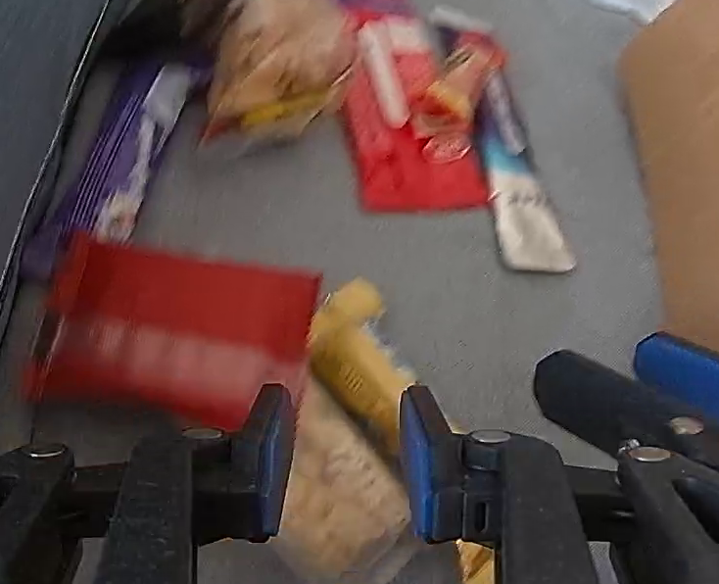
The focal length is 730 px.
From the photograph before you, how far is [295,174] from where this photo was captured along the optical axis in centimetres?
30.3

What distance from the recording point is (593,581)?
2.69 inches

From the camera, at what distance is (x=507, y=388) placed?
0.975 ft

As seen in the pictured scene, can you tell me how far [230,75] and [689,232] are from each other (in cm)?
24.3

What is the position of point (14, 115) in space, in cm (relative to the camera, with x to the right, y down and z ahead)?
(-8.5, -4.2, 16.0)

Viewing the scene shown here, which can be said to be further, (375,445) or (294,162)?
(294,162)

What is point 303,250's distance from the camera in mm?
288

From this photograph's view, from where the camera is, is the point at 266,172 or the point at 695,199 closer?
the point at 266,172

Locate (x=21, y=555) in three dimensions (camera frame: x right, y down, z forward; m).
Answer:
(-0.037, 0.030, 0.071)

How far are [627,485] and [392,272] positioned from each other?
8.29 inches

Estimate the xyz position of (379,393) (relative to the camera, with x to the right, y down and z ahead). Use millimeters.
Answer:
(7, 34, 242)

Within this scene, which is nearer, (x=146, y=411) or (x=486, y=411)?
(x=146, y=411)

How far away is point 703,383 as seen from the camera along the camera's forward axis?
0.195m

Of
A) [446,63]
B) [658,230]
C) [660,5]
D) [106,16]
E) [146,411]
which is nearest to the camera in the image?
[146,411]

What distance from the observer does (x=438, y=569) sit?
0.816 feet

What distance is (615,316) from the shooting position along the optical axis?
341mm

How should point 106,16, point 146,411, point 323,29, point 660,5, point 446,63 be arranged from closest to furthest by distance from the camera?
point 146,411
point 106,16
point 323,29
point 446,63
point 660,5

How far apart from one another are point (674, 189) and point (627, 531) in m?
0.324

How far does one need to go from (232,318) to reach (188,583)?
0.489 ft

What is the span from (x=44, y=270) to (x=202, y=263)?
55mm

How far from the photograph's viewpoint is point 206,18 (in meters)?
0.283

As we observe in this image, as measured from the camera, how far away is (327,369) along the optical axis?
0.805ft

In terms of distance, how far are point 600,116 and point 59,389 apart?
343 millimetres
